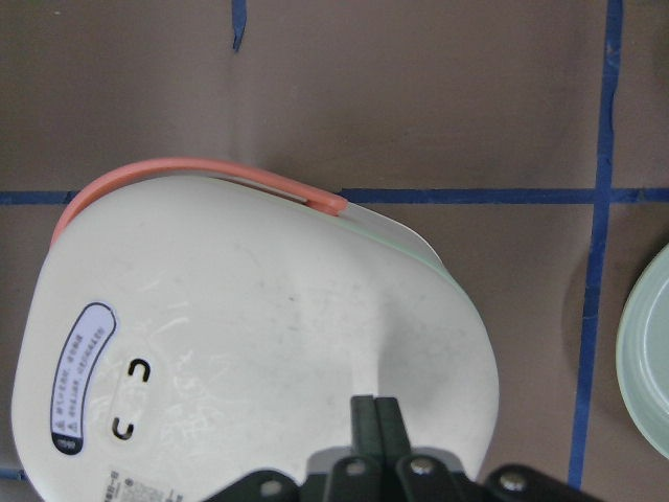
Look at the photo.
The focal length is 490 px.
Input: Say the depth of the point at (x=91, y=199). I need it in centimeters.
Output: It's 21.0 centimeters away.
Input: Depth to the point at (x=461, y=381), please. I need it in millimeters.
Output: Depth: 171 millimeters.
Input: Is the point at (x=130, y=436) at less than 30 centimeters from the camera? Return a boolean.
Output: true
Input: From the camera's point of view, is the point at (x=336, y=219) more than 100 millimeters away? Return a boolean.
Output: true
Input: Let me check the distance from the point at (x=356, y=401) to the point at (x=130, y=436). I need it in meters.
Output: My estimate is 0.091 meters.
